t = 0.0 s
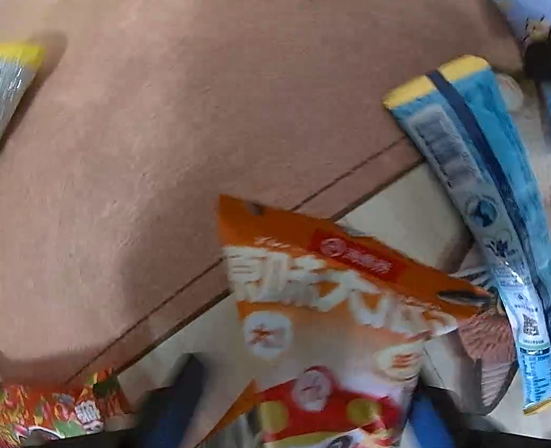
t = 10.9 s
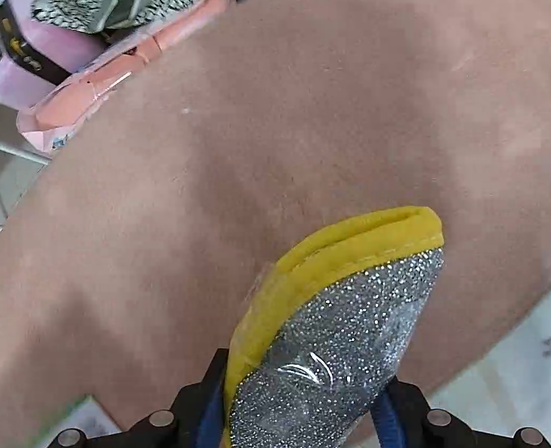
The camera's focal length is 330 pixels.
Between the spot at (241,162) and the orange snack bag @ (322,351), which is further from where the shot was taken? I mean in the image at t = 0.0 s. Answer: The spot at (241,162)
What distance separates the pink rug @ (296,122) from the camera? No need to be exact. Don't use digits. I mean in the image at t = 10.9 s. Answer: Six inches
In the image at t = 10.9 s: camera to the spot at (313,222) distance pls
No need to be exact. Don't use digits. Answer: Six inches
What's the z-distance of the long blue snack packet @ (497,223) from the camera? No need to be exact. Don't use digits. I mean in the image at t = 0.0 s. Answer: Four inches
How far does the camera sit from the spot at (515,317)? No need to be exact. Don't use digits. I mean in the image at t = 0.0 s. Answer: Four inches
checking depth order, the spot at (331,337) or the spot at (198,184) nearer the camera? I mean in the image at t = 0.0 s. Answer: The spot at (331,337)
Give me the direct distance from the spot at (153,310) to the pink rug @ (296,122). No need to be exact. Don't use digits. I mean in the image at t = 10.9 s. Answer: Five inches
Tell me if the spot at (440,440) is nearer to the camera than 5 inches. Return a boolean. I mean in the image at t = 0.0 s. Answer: True
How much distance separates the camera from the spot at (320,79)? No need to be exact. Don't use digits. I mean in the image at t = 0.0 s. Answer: Four inches
